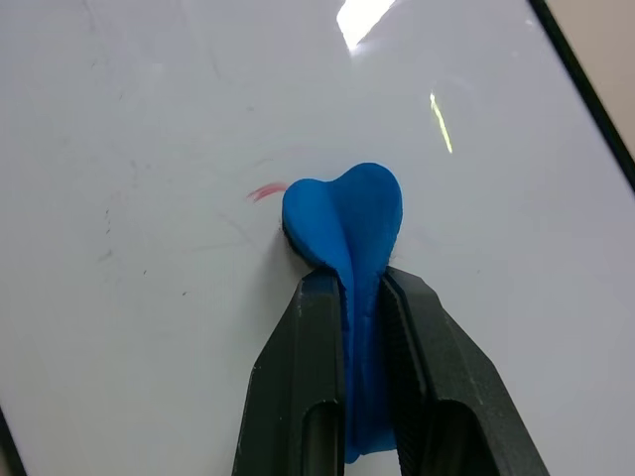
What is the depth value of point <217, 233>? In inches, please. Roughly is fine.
around 5 in
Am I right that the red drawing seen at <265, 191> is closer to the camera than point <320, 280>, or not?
no
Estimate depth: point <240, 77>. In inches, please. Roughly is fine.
around 5 in
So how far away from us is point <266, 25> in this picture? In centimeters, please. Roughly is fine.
around 12 cm
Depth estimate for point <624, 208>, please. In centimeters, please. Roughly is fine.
around 13 cm
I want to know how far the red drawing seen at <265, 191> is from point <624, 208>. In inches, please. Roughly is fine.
around 5 in
